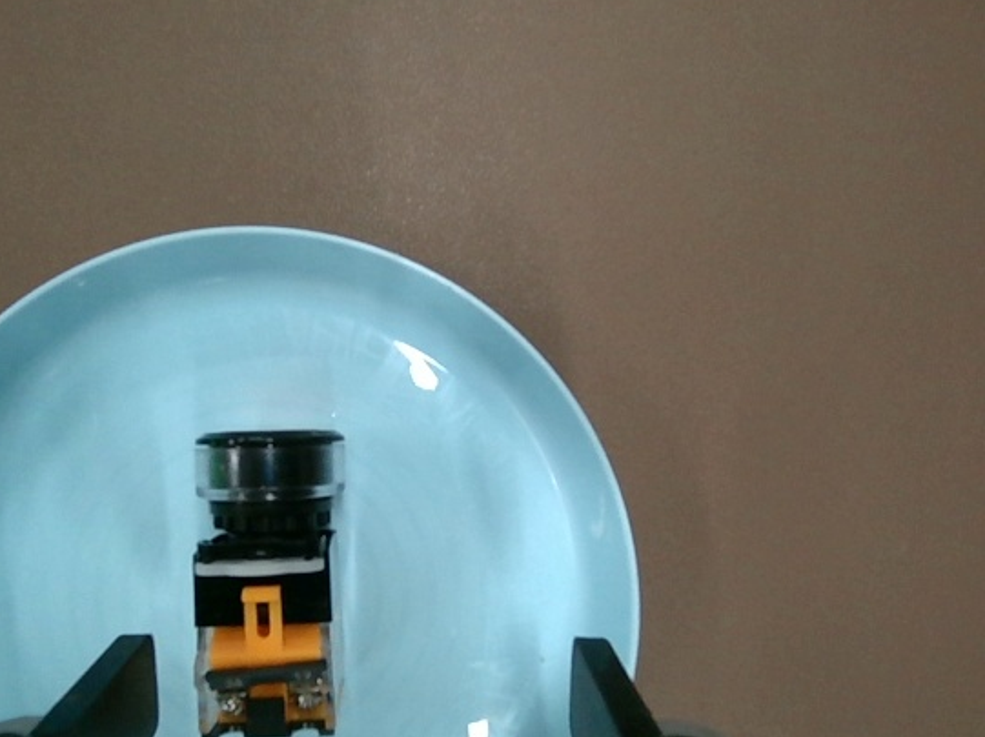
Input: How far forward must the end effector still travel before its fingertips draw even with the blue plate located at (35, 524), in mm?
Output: 19mm
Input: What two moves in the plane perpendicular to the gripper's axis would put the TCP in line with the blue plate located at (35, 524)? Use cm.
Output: 8.6cm to the left, 3.1cm up
